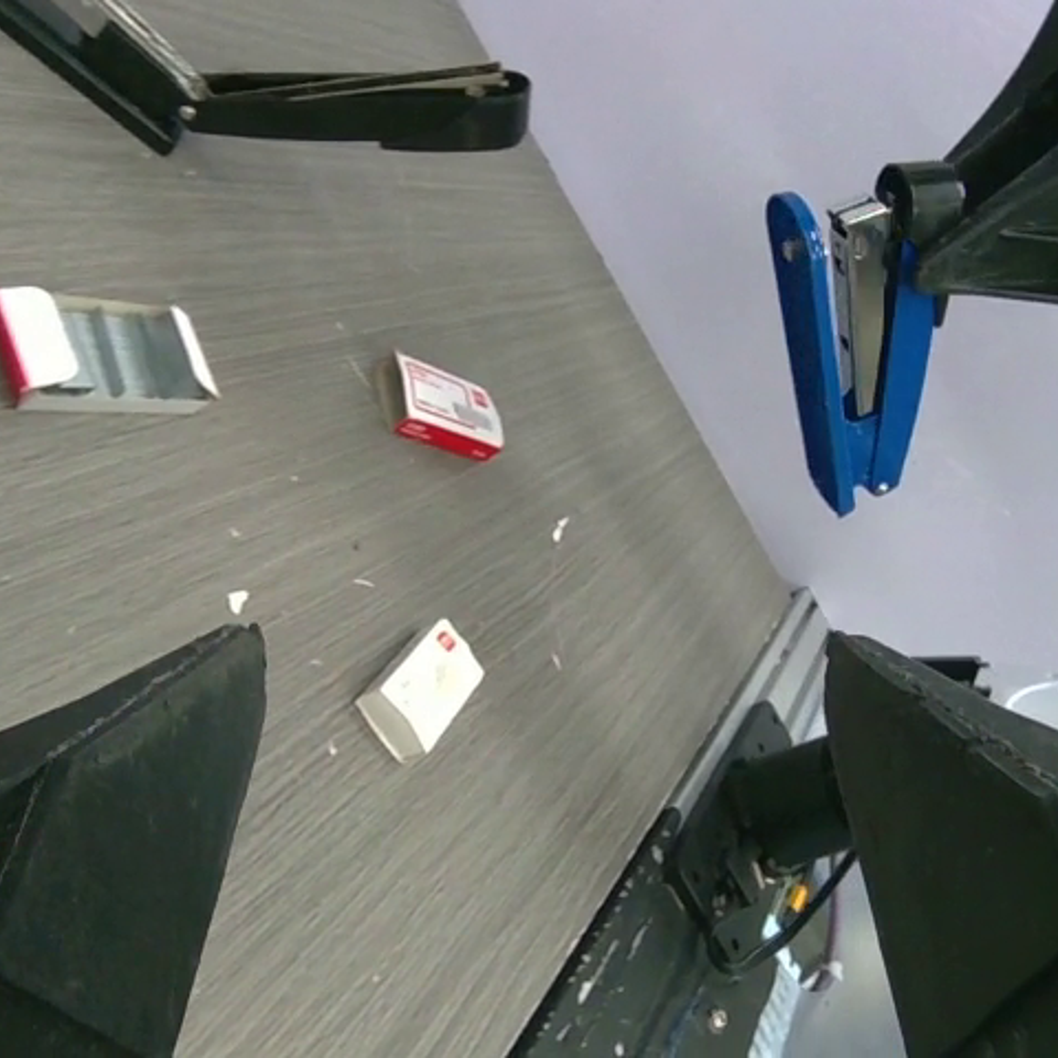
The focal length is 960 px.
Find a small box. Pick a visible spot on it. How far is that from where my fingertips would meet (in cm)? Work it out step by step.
Where the fingertips would meet: pixel (541, 649), depth: about 14.9 cm
Small box: pixel (417, 695), depth: about 36.3 cm
Forward = object depth - fingertip depth = 36.3 - 14.9 = 21.4 cm
Right of the fingertips: about -5.0 cm
Down from the fingertips: about 4.3 cm
Straight-line distance = sqrt(forward^2 + right^2 + down^2) = sqrt(21.4^2 + (-5.0)^2 + 4.3^2) = 22.4 cm
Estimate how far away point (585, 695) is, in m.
0.485
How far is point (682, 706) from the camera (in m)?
0.562
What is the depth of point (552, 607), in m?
0.495
